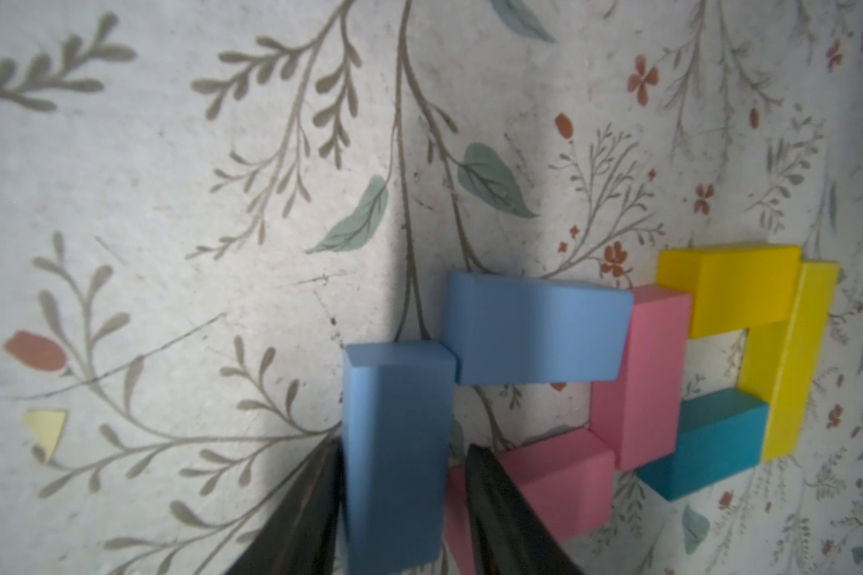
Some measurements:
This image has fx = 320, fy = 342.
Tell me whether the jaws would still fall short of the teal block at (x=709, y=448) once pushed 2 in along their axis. no
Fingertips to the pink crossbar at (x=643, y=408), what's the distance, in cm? about 8.8 cm
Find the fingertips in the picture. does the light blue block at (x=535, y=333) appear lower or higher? higher
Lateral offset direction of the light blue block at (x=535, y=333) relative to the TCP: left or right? right
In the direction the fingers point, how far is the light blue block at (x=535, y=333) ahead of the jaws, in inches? about 0.7 in
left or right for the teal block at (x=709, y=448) right
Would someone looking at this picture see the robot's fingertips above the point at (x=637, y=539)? yes
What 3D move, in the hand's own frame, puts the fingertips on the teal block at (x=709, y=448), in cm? right 12.7 cm, down 3.2 cm, forward 3.1 cm
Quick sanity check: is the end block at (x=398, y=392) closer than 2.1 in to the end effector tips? yes
